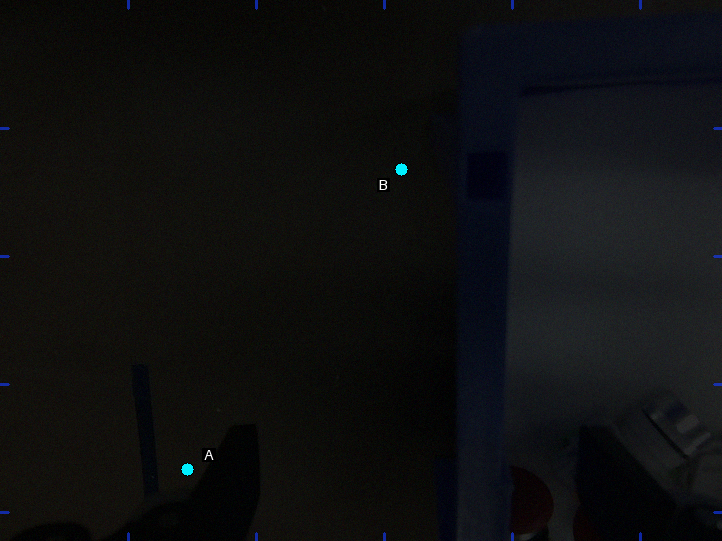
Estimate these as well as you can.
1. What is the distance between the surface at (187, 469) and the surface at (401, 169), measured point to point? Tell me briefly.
roughly 185 millimeters
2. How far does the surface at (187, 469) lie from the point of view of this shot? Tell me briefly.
Depth: 266 millimeters.
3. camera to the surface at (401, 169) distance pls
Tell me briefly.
Roughly 210 millimeters from the viewpoint.
